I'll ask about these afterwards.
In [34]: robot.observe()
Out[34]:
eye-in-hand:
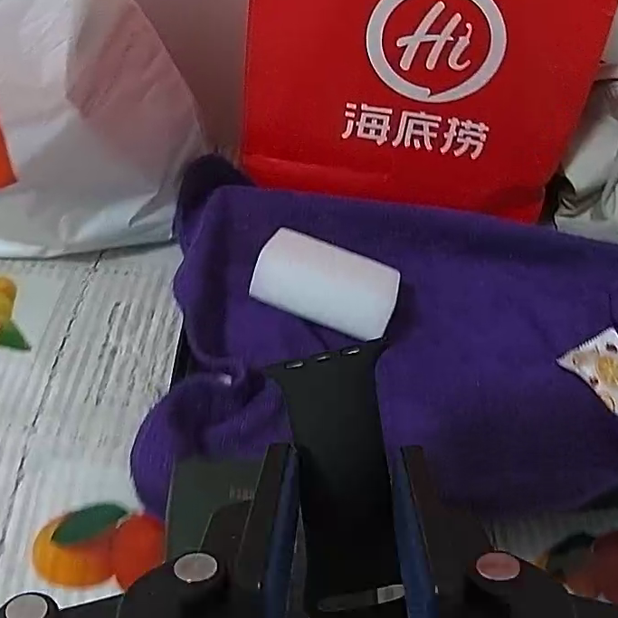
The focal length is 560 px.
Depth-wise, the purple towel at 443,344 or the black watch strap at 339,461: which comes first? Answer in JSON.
{"answer": "black watch strap"}
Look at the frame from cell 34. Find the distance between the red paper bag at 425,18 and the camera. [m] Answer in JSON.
{"answer_m": 0.290}
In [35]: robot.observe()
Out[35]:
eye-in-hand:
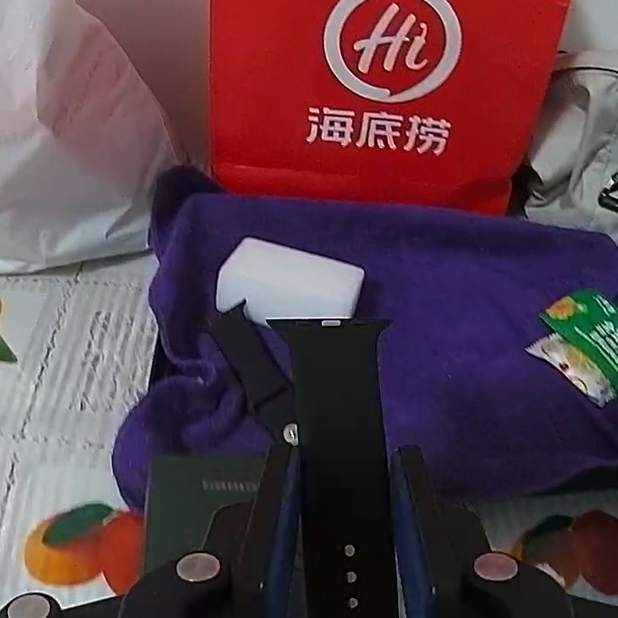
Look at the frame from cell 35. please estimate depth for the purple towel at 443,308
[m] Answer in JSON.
{"answer_m": 0.377}
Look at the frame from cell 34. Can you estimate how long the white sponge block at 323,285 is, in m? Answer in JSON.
{"answer_m": 0.083}
